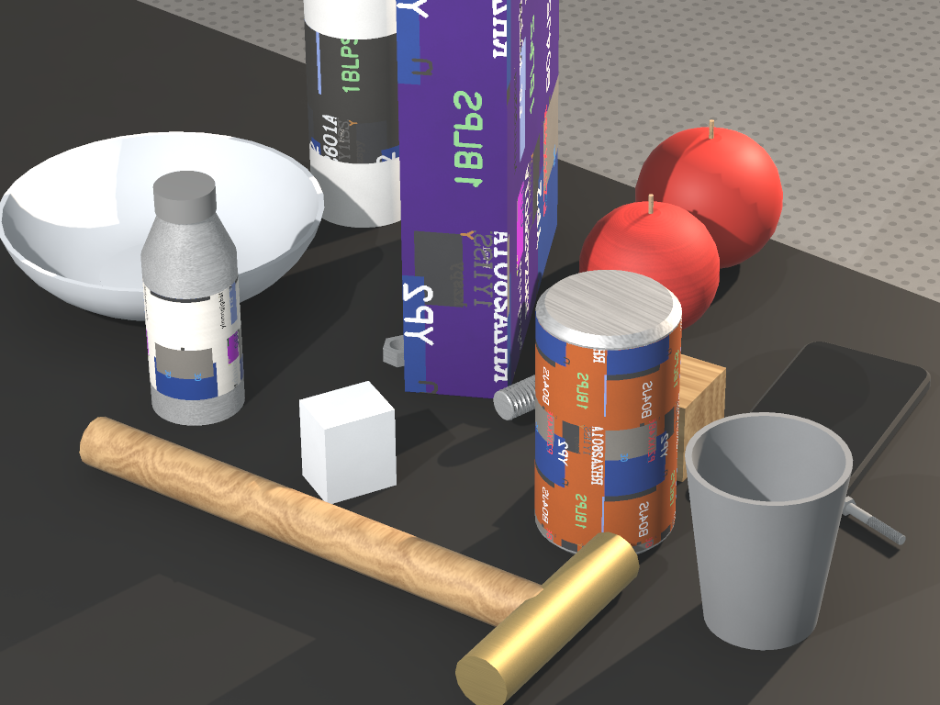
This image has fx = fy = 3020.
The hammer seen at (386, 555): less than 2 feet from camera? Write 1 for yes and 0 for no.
0

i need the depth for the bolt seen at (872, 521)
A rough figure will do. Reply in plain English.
It's about 5 feet away.

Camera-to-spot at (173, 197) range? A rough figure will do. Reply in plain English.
I'd estimate 5 feet.

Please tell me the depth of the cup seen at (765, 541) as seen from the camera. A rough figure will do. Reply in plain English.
About 4 feet.

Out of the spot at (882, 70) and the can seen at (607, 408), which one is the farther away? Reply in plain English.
The spot at (882, 70), it's more distant.

